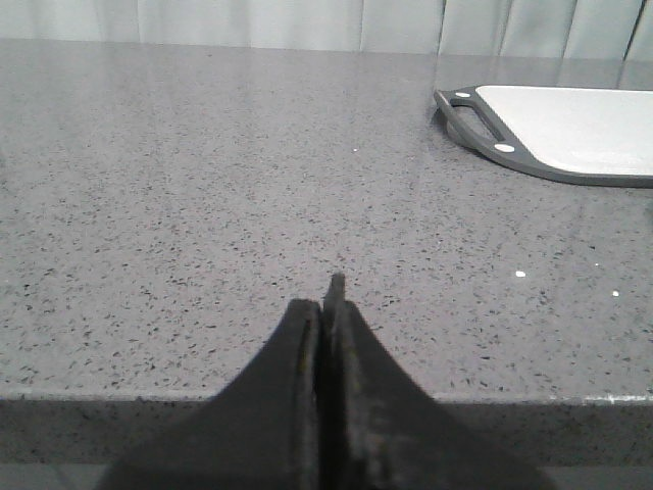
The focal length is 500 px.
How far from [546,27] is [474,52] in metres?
0.10

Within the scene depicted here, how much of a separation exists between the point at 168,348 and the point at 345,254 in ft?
0.33

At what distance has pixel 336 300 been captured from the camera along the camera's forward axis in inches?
4.75

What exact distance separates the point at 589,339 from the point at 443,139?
243 mm

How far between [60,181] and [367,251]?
208 mm

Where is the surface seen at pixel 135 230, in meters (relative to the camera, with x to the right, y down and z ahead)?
(-0.106, 0.004, 0.277)

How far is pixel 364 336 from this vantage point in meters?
0.10

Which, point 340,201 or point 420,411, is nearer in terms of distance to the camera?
point 420,411

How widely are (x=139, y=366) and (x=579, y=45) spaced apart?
2.514 ft

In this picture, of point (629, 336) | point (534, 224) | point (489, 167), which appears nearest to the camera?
point (629, 336)

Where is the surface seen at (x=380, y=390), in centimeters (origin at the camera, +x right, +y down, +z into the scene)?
(0.8, 2.6, 7.8)

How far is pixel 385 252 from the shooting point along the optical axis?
0.871 ft

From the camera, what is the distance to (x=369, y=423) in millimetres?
68

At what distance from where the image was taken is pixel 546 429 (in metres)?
0.19

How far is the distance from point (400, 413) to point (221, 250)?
202mm

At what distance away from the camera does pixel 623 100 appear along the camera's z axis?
1.730 feet

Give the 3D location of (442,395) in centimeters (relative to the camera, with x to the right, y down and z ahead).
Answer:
(4.2, 6.3, 18.3)

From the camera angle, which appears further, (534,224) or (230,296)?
(534,224)

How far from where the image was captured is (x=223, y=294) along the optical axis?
230 millimetres

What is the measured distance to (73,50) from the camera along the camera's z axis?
0.67 m

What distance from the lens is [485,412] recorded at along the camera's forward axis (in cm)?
18.3

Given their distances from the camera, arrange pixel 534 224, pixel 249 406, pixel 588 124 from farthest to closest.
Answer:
pixel 588 124 → pixel 534 224 → pixel 249 406

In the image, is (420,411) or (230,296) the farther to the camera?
(230,296)
